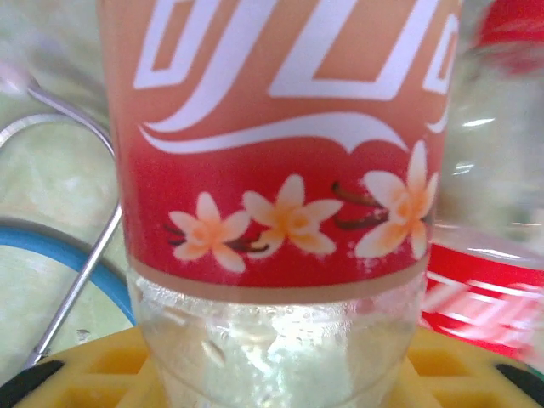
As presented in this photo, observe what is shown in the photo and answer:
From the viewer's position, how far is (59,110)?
128 mm

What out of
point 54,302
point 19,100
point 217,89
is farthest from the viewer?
point 54,302

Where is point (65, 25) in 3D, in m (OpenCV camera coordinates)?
(-0.080, -0.070, 0.129)

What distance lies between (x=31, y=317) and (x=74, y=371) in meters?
0.120

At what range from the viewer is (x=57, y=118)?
131 mm

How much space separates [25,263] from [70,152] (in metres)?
0.055

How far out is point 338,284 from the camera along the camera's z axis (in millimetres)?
57

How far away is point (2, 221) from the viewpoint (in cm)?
14.1

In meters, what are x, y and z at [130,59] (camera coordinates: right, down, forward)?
(-0.025, -0.025, 0.058)

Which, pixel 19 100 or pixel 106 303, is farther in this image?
pixel 106 303

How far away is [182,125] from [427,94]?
4.3 cm

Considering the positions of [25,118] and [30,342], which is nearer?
[25,118]

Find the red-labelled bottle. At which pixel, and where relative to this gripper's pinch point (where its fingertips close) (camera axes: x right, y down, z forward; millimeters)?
[280,170], offset (0, -35, -42)

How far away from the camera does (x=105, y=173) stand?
0.140 meters

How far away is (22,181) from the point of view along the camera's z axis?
138mm

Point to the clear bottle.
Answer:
(272, 357)

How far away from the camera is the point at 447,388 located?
0.057m

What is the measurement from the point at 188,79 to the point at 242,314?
4.0 cm

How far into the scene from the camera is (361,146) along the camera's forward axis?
55 millimetres
